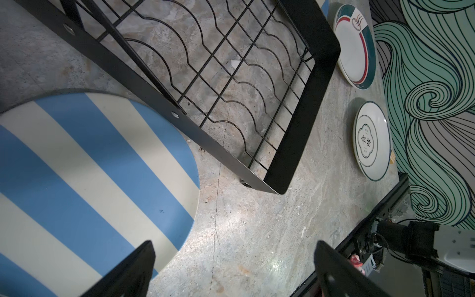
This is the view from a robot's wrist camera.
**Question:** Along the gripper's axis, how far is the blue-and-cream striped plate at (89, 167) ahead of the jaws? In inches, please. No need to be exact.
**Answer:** 3 inches

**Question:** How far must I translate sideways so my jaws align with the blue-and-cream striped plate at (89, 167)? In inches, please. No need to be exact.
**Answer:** 6 inches left

